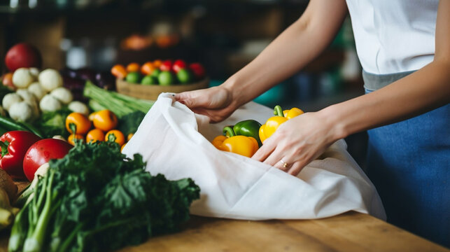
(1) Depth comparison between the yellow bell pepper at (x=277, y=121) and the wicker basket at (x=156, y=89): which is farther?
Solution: Looks like the wicker basket.
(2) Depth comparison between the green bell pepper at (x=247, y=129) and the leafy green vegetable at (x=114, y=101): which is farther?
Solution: Looks like the leafy green vegetable.
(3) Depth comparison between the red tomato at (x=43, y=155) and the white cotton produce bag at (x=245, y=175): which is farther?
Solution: Looks like the red tomato.
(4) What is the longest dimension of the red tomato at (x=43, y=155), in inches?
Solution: About 3.9 in.
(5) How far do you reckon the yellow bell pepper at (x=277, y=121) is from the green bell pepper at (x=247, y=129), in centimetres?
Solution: 9.5 cm or so.
